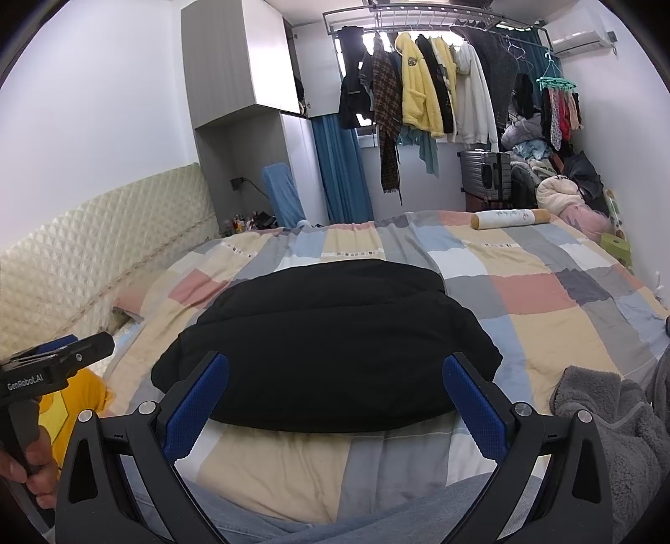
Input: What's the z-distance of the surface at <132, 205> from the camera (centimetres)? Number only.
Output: 85.6
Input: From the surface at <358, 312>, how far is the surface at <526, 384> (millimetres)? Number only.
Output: 323
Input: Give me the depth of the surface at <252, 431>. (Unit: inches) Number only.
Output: 14.1
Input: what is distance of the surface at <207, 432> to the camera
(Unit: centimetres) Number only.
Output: 35.6
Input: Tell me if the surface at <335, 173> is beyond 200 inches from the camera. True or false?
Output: false
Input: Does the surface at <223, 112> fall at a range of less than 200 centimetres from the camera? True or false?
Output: true
